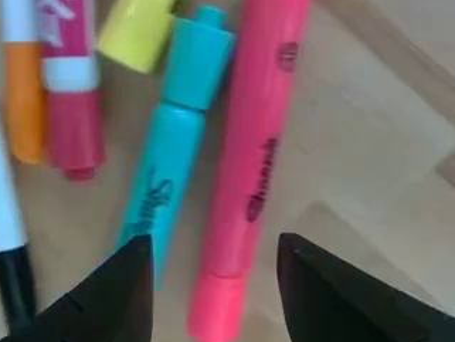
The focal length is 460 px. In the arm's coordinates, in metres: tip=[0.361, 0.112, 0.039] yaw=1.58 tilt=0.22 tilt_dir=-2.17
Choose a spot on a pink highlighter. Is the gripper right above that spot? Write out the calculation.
Pink highlighter: at (247, 153)
Spot straight below the gripper: (233, 217)
Offset right in the image ≈ 0.003 m
Offset up in the image ≈ 0.020 m
Image right, in the arm's axes = (cos(yaw), sin(yaw)) = (cos(1.58), sin(1.58)) = (-0.009, 1.000)
Image up, in the arm's axes = (-sin(yaw), cos(yaw)) = (-1.000, -0.009)
Move = offset right × image right + offset up × image up = 0.003 × (-0.009, 1.000) + 0.020 × (-1.000, -0.009) = (-0.020, 0.003) m
Target = tip + move = (0.361, 0.112) + (-0.020, 0.003) = (0.341, 0.115) m
Length of the move = √((-0.020)² + 0.003²) = 0.02022 m
Lined up (within 0.02 m)? 0.02022 ≥ 0.02, so no
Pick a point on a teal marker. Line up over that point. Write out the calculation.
Teal marker: at (172, 161)
Spot straight below the gripper: (233, 217)
Offset right in the image ≈ -0.020 m
Offset up in the image ≈ 0.016 m
Image right, in the arm's axes = (cos(yaw), sin(yaw)) = (cos(1.58), sin(1.58)) = (-0.009, 1.000)
Image up, in the arm's axes = (-sin(yaw), cos(yaw)) = (-1.000, -0.009)
Move = offset right × image right + offset up × image up = -0.020 × (-0.009, 1.000) + 0.016 × (-1.000, -0.009) = (-0.016, -0.020) m
Target = tip + move = (0.361, 0.112) + (-0.016, -0.020) = (0.345, 0.092) m
Length of the move = √((-0.016)² + (-0.020)²) = 0.026 m
Lined up before moving (within 0.02 m)? 0.026 ≥ 0.02, so no
